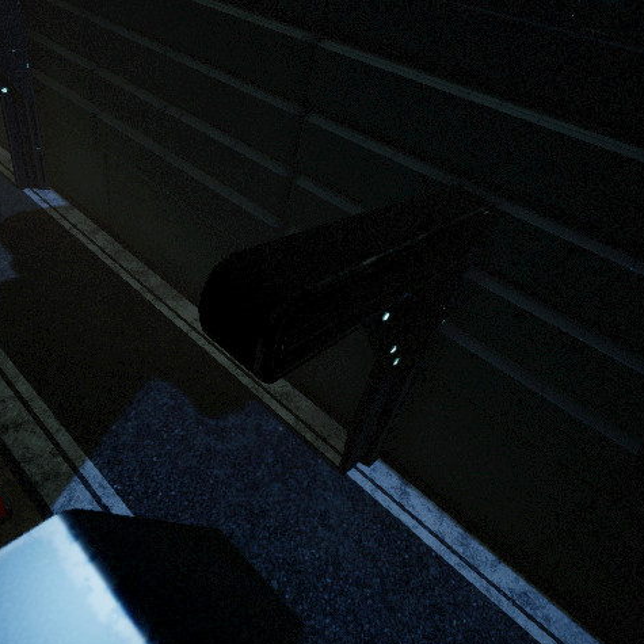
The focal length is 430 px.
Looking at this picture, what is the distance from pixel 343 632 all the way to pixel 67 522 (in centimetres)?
619

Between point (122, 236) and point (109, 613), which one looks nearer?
point (109, 613)

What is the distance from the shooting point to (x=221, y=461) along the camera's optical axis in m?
7.21

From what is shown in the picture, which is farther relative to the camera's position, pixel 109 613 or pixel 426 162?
pixel 426 162

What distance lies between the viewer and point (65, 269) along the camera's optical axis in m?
10.2

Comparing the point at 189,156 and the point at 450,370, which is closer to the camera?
the point at 450,370

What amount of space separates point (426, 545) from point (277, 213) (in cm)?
581

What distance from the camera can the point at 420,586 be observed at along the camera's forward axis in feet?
20.7

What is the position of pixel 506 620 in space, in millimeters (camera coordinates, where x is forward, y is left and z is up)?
(6185, -2600, -4174)

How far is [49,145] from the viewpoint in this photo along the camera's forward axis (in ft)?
40.7

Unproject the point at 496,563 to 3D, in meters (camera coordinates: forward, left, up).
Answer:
(6.80, -2.72, -3.73)

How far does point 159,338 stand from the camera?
29.8 feet

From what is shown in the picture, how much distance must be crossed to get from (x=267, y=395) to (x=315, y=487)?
6.74 feet

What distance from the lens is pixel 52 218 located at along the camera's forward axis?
11.7 m

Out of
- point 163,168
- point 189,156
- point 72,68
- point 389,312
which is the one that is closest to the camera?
point 389,312

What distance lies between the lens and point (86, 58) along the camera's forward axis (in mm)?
9641

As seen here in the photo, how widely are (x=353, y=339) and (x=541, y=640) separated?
499 cm

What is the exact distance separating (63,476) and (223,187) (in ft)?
17.4

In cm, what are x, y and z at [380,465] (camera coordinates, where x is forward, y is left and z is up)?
(776, -104, -252)

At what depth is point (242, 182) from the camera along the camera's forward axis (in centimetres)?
752

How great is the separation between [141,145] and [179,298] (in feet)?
11.1

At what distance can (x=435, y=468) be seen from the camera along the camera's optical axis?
288 inches

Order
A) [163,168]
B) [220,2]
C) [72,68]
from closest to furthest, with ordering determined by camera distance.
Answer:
[220,2] → [163,168] → [72,68]
